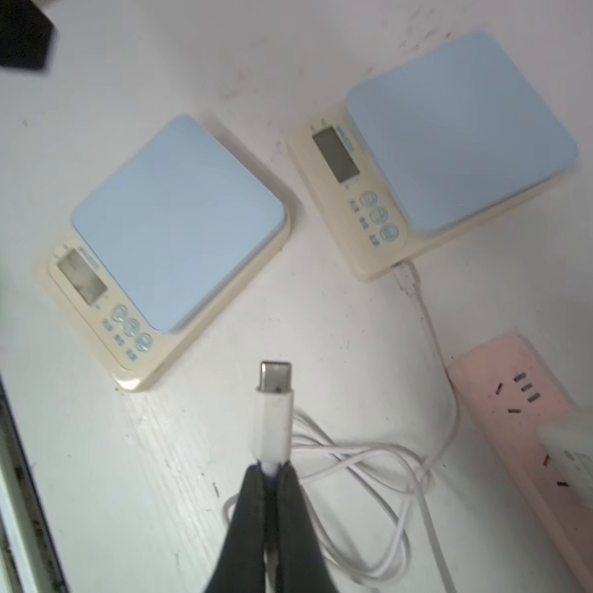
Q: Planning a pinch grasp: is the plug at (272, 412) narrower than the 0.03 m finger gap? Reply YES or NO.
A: YES
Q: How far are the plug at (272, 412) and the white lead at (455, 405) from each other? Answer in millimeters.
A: 190 mm or so.
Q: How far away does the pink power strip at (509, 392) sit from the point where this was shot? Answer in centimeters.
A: About 20.3 cm from the camera.
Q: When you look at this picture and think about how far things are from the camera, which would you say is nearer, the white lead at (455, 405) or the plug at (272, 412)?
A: That's the plug.
